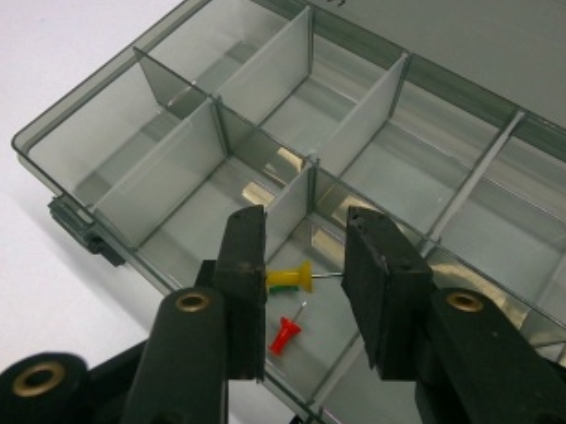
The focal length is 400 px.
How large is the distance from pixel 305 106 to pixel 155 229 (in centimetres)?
9.5

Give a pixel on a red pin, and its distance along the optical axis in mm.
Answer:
[284, 334], 150 mm

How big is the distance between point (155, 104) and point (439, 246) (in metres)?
0.15

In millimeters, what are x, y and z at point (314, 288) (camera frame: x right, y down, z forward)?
(13, 31, 163)

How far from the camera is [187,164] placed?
6.58 inches

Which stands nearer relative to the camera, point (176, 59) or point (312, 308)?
point (312, 308)

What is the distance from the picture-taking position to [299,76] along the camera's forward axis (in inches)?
7.99

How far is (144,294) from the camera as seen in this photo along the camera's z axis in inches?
6.52

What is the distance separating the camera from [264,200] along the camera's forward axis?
18.1 centimetres

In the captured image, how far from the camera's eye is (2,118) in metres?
0.21

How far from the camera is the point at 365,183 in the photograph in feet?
0.60

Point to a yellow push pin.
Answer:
(290, 277)

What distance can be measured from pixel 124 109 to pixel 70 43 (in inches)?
3.37

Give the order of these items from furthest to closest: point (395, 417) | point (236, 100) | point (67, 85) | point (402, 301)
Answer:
point (67, 85) → point (236, 100) → point (395, 417) → point (402, 301)

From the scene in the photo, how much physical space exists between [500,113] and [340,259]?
0.273 feet

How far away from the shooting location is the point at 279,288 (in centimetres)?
16.4

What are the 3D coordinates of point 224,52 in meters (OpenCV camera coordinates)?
(-0.033, -0.088, 0.219)

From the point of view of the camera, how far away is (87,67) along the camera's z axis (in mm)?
223

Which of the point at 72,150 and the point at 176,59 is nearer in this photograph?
the point at 72,150
